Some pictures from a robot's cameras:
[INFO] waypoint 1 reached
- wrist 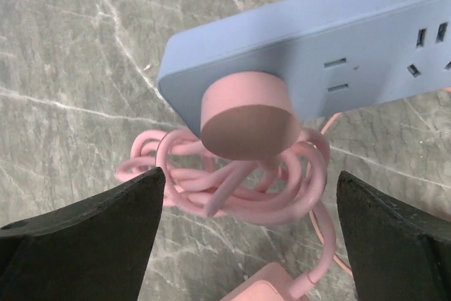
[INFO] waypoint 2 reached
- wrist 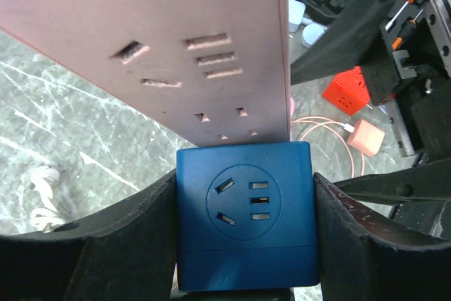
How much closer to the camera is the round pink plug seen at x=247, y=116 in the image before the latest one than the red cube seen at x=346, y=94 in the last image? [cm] 32.9 cm
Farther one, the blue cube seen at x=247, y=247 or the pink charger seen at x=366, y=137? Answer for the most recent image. The pink charger
